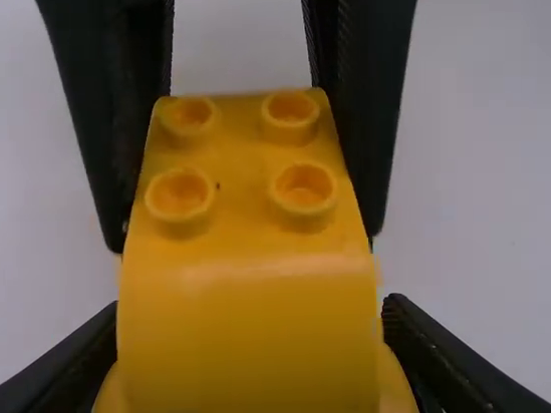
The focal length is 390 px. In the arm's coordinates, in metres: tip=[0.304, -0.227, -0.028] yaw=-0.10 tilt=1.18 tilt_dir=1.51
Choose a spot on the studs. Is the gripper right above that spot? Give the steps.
Studs: pixel (300, 186)
Spot straight below the gripper: (258, 319)
Offset right in the image ≈ 0.011 m
Offset up in the image ≈ 0.000 m
Image right, in the arm's axes = (cos(yaw), sin(yaw)) = (cos(-0.10), sin(-0.10)) = (0.995, -0.100)
Image up, in the arm's axes = (-sin(yaw), cos(yaw)) = (0.100, 0.995)
Move = offset right × image right + offset up × image up = 0.011 × (0.995, -0.100) + 0.000 × (0.100, 0.995) = (0.011, -0.001) m
New position = tip + move = (0.304, -0.227) + (0.011, -0.001) = (0.315, -0.228) m
Length of the move = √(0.011² + (-0.001)²) = 0.011 m
Lined up (within 0.02 m)? 0.011 < 0.02, so yes
